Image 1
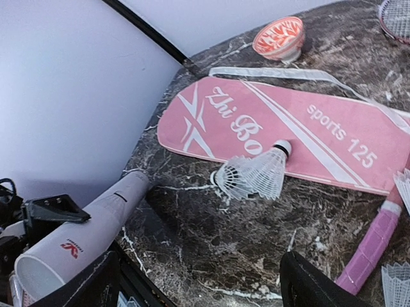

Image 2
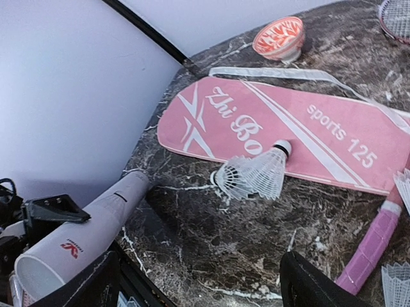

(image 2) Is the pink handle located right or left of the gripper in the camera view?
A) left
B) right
B)
